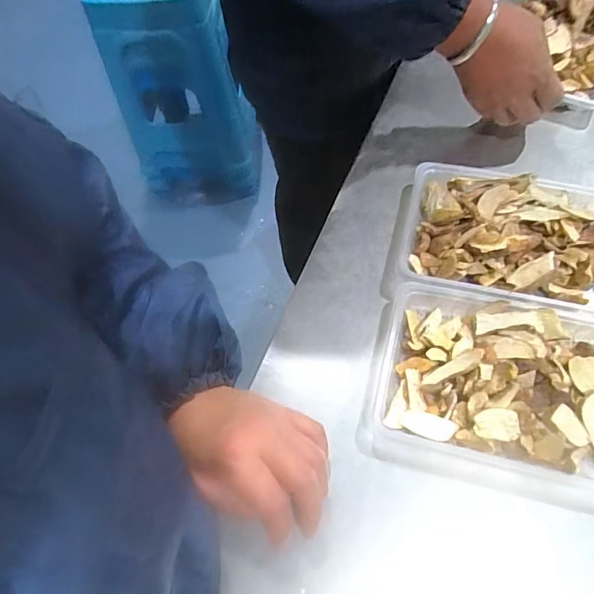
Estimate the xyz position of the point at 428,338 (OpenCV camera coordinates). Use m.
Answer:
(0.111, 0.035, 0.381)

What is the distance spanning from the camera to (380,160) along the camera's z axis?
52.7 cm

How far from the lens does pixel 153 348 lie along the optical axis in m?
0.356

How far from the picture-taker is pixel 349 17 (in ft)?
1.453

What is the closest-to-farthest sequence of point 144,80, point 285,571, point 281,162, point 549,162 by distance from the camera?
point 285,571
point 549,162
point 281,162
point 144,80

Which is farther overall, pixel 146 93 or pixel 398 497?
pixel 146 93

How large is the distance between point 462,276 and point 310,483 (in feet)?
0.760

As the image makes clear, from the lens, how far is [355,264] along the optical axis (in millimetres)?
459

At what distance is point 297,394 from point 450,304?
161 millimetres

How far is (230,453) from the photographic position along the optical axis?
1.037ft

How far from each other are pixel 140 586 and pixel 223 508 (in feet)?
0.434

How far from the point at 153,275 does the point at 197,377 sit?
9.3 cm

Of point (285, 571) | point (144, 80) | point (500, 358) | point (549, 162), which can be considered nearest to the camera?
point (285, 571)

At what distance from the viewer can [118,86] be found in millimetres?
1225

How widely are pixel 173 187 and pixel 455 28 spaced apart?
44.74 inches

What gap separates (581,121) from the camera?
51.9 cm

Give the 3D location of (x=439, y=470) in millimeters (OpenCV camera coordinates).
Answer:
(115, 140, 361)

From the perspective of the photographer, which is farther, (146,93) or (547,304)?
(146,93)

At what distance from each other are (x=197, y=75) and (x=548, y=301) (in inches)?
41.48

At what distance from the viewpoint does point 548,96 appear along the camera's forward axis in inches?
17.85

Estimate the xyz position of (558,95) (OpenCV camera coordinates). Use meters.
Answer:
(0.261, -0.201, 0.452)

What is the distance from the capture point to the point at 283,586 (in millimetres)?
335
